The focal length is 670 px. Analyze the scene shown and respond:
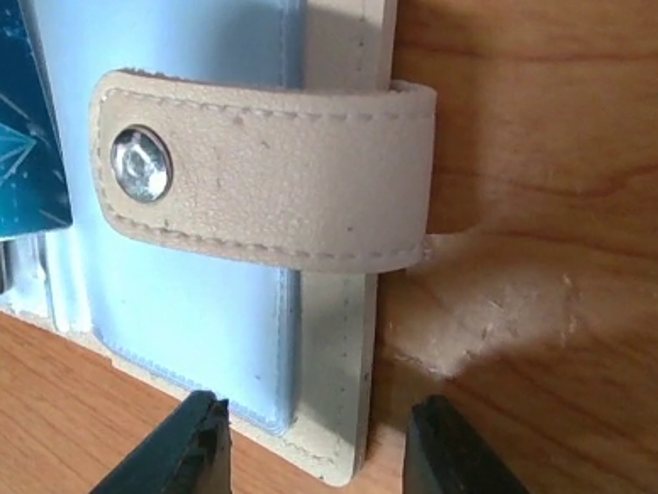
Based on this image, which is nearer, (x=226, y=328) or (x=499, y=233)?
(x=499, y=233)

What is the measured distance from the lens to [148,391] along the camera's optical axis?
13.6 cm

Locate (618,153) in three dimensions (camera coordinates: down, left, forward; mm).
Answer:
(-10, -32, 74)

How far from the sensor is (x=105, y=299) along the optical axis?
0.414 feet

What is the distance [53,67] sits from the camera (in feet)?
0.373

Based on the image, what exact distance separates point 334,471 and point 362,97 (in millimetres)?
61

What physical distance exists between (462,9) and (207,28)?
36mm

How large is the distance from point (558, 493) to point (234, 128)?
0.063m

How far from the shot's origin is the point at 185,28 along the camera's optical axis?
0.093m

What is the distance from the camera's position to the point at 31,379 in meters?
0.162

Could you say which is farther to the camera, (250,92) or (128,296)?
(128,296)

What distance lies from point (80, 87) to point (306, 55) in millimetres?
47

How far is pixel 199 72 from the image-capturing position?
0.310ft

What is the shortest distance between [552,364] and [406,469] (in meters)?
0.026

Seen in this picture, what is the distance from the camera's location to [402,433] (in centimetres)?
10.2

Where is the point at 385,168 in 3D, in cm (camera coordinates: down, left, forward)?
(-0.9, -0.7, 7.6)

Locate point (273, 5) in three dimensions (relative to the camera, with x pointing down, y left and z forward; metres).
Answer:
(-0.031, 0.007, 0.084)

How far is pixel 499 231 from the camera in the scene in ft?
0.277

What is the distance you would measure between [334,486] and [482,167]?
2.20 inches

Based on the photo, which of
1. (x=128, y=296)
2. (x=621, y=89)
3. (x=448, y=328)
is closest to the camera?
(x=621, y=89)

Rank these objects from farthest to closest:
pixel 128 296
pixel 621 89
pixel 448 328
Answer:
pixel 128 296 > pixel 448 328 > pixel 621 89

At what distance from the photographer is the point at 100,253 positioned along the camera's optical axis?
12.3cm
